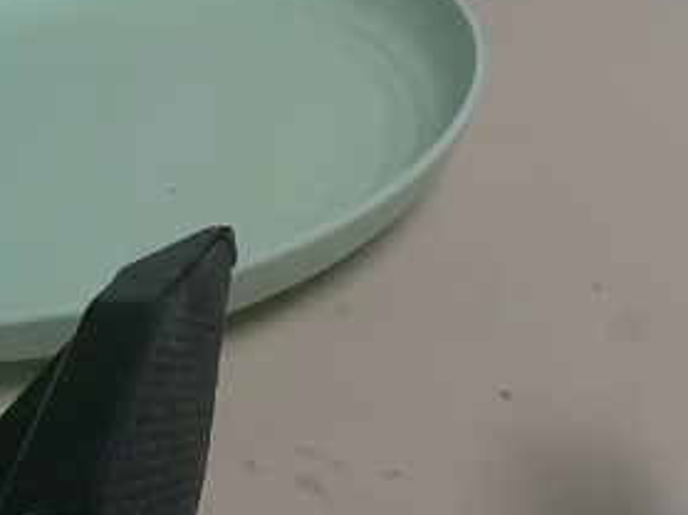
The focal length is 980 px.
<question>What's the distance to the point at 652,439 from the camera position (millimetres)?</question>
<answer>183mm</answer>
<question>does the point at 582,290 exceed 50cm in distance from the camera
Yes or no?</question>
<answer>No</answer>
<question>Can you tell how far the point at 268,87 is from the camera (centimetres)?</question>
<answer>26.1cm</answer>
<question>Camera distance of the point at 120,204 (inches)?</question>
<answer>8.9in</answer>
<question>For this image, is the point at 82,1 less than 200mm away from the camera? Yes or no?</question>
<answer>No</answer>
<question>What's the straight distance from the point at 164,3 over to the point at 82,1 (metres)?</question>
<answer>0.024m</answer>
